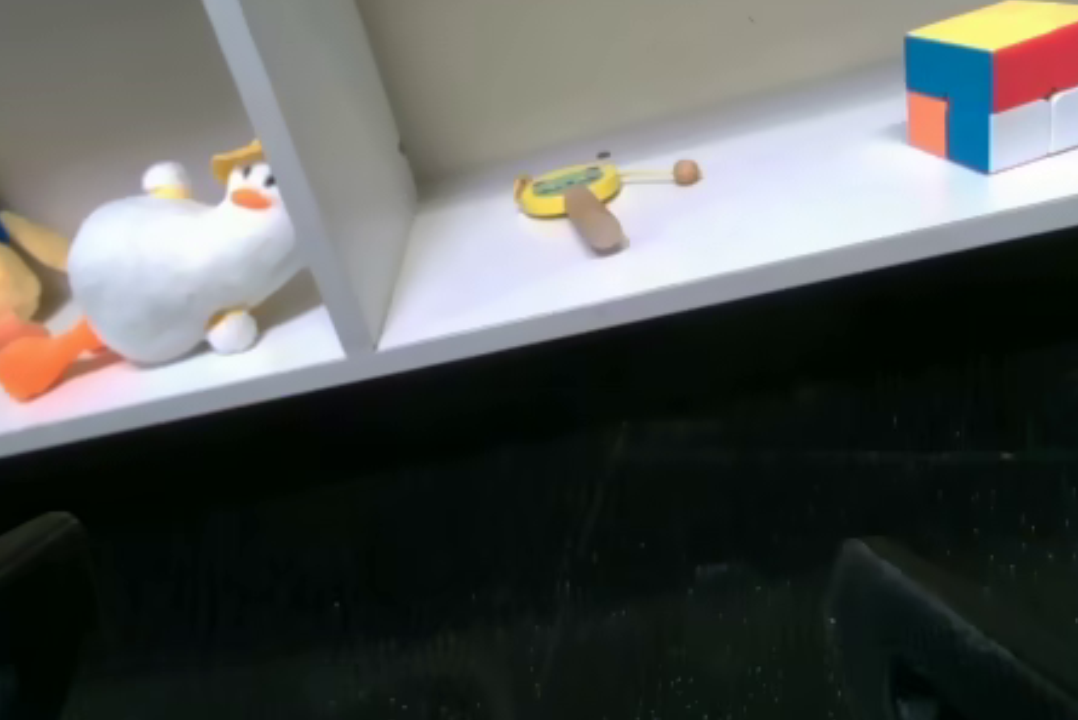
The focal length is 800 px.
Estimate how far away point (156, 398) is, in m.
0.34
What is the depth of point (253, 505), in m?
0.41
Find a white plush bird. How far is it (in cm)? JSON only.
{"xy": [175, 263], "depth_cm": 33.6}
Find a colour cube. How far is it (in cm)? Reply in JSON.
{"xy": [1011, 66], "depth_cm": 28.9}
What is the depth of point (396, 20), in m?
0.45
